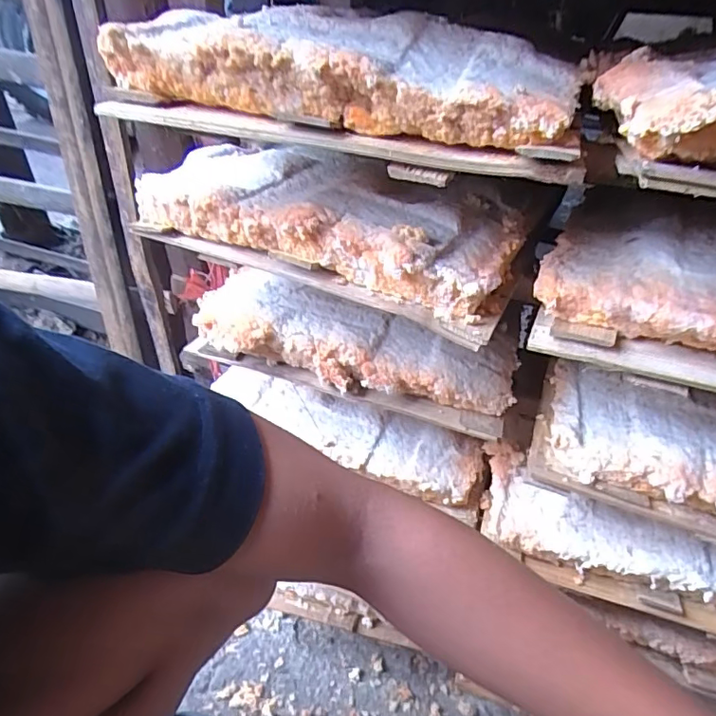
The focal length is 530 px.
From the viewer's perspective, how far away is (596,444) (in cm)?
29.4

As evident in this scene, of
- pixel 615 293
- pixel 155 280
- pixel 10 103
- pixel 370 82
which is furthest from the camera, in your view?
pixel 10 103

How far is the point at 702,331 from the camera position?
0.229 m

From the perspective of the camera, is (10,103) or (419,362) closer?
(419,362)

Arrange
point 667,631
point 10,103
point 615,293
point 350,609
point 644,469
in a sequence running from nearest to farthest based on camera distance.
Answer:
point 615,293
point 644,469
point 667,631
point 350,609
point 10,103

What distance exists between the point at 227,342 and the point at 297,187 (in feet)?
0.352

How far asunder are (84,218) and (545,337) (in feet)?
1.231

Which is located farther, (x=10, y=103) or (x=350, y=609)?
(x=10, y=103)

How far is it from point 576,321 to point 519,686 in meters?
0.175

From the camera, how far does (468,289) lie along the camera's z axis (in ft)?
0.857

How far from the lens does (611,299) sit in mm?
249

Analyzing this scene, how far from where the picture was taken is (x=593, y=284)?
26.0cm

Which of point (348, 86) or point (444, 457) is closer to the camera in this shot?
point (348, 86)

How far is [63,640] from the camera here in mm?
234

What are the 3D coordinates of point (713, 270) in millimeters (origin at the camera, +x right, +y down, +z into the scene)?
(174, -42, 253)

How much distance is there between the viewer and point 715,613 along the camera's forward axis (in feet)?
1.027

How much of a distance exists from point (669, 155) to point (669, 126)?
0.055 ft

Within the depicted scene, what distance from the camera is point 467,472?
1.238ft

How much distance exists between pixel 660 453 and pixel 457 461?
14.1cm

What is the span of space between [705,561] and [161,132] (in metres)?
0.461

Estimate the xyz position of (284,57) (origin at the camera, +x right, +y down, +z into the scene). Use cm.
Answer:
(-2.9, -12.2, 22.6)

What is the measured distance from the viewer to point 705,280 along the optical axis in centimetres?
24.9

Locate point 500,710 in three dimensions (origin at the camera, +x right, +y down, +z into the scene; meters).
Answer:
(0.153, 0.379, 0.539)
